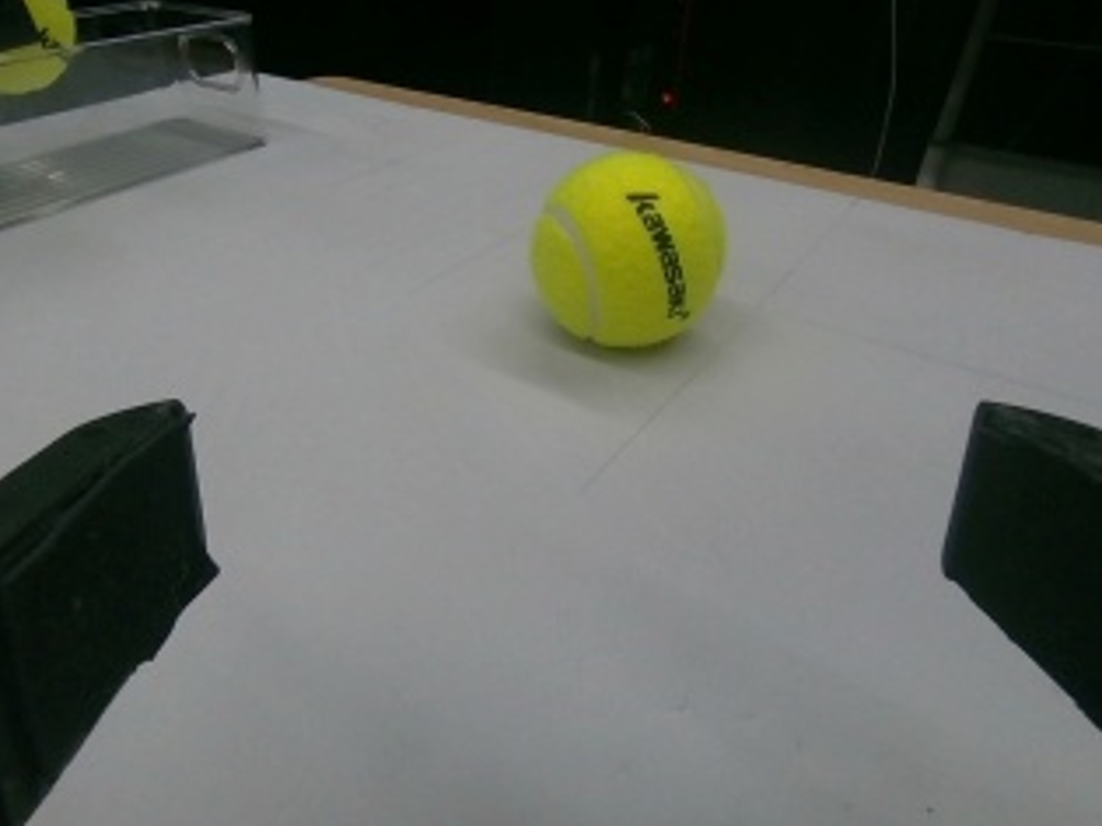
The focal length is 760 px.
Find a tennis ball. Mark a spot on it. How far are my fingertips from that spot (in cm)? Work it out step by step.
Where the fingertips would meet: pixel (569, 450), depth ≈ 11.2 cm
Tennis ball: pixel (631, 225), depth ≈ 23.6 cm
Forward = object depth − fingertip depth = 23.6 − 11.2 = 12.4 cm
Right of the fingertips ≈ 2.9 cm
Down from the fingertips ≈ -6.2 cm
Distance = √(forward² + right² + down²) = √(12.4² + 2.9² + (-6.2)²) = 14.2 cm
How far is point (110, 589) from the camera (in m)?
0.069
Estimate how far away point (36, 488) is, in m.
0.066
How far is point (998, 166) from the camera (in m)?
1.382
